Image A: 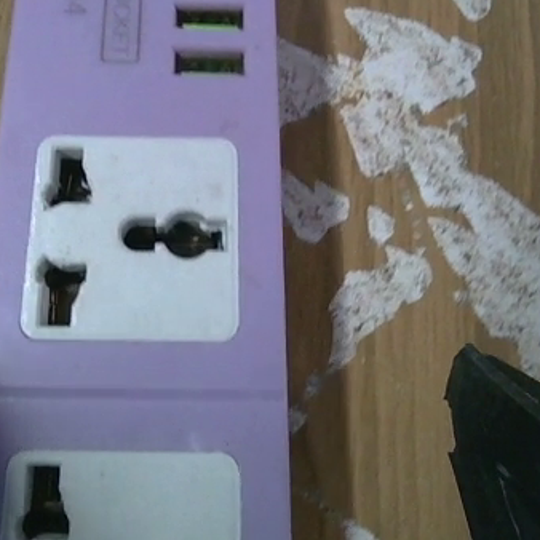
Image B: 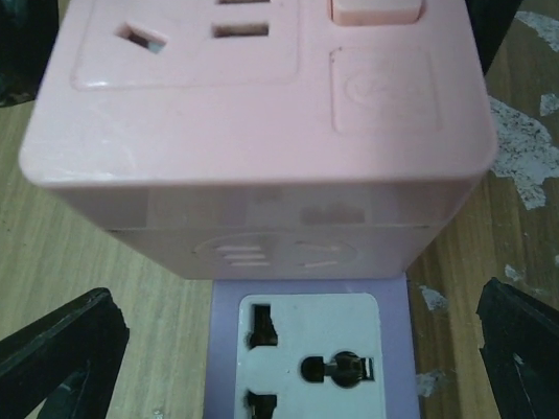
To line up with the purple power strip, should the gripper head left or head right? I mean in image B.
Right.

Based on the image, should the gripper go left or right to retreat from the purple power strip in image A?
Right.

